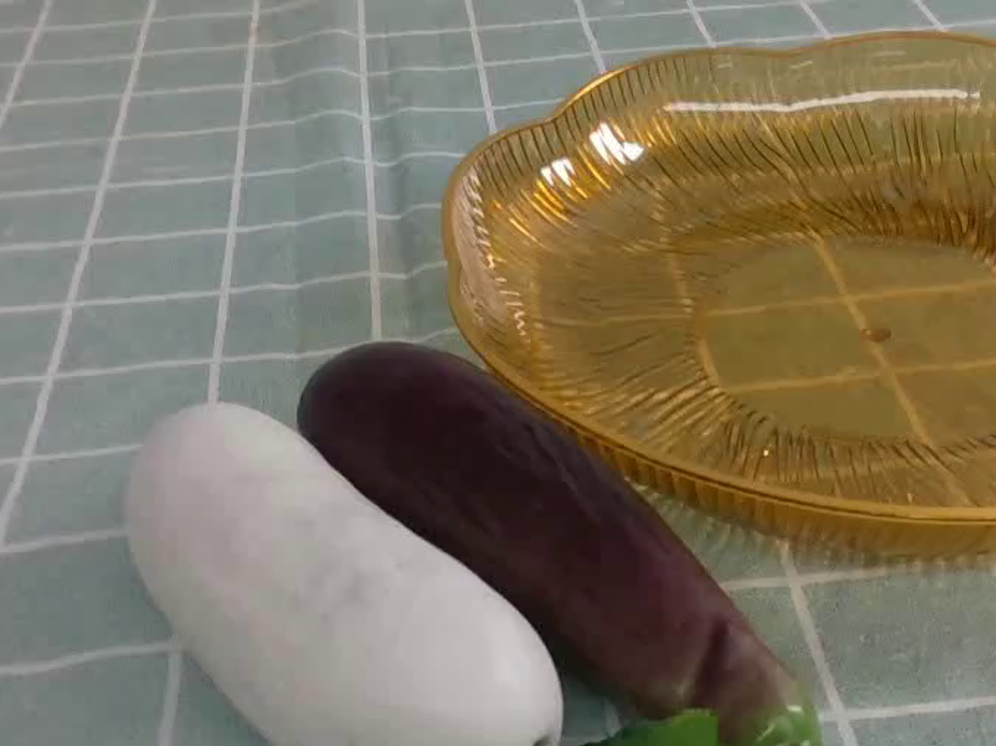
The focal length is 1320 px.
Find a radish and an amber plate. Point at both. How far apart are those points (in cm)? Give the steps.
Radish: at (370, 655), depth: about 23.2 cm
Amber plate: at (945, 295), depth: about 39.9 cm
Offset in the image plane: about 17.9 cm
Depth offset = 39.9 - 23.2 = 16.7 cm
Total distance = sqrt(offset in the image plane^2 + depth offset^2) = sqrt(17.9^2 + 16.7^2) = 24.5 cm
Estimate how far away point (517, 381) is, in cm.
31.1
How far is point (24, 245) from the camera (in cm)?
44.2
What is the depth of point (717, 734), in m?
0.241
